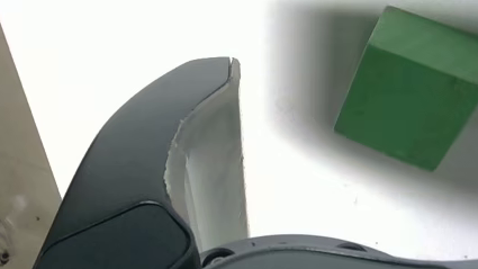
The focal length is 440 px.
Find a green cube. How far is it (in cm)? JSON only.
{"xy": [420, 84], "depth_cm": 14.6}
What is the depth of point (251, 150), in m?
0.25
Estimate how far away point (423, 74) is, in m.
0.14
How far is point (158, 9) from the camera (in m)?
0.23
